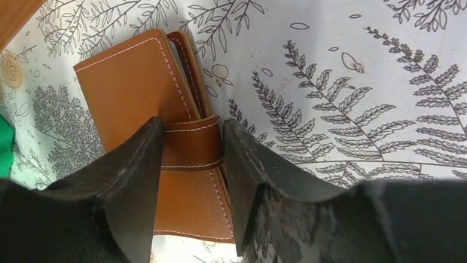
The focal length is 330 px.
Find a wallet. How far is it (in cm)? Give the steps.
Location: (140, 78)
Edge pixels: (126, 40), (199, 238)
Size in the image = √((199 - 126)² + (238 - 40)²) = 211 px
True size ≈ 10.4 cm
Depth = focal length × true size / size in the image = 330 × 10.4 / 211 = 16.3 cm
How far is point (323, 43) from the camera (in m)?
0.120
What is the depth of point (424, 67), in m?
0.106
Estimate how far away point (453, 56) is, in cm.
10.1
